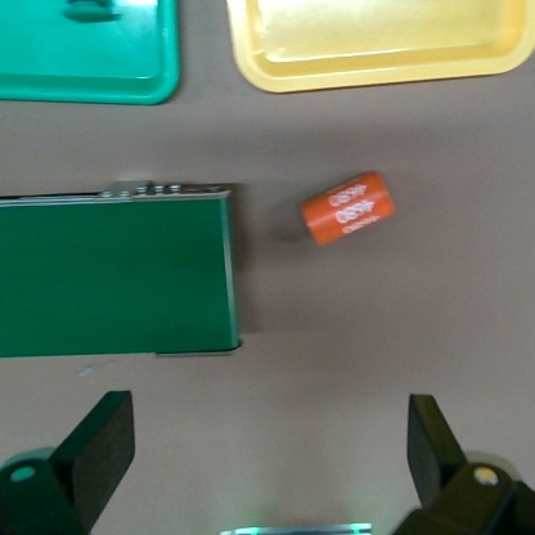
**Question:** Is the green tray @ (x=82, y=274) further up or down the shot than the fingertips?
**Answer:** Up.

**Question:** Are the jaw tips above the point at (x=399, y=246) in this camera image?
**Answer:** No.

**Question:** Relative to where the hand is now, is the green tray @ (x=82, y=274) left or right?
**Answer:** Left.

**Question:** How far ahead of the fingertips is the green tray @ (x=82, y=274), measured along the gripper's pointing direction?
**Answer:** Approximately 28.2 cm.

